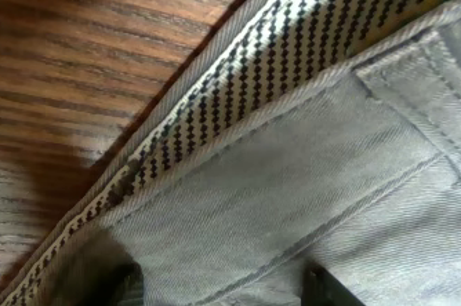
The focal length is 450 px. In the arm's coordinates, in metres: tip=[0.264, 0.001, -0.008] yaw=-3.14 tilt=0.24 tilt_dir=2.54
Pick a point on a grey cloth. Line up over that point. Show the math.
Grey cloth: pixel (447, 174)
Going straight down, the gripper lands at: (215, 268)
Gap right in the image ≈ 0.052 m
Gap up in the image ≈ 0.018 m
Image right, in the arm's axes = (cos(yaw), sin(yaw)) = (cos(-3.14), sin(-3.14)) = (-1.000, -0.002)
Image up, in the arm's axes = (-sin(yaw), cos(yaw)) = (0.002, -1.000)
Move = gap right · image right + gap up · image up = 0.052 · (-1.000, -0.002) + 0.018 · (0.002, -1.000) = (-0.052, -0.018) m
New position = tip + move = (0.264, 0.001) + (-0.052, -0.018) = (0.212, -0.017) m
Length of the move = √((-0.052)² + (-0.018)²) = 0.055 m
Lined up before the move (within 0.02 m)? 0.055 ≥ 0.02, so no
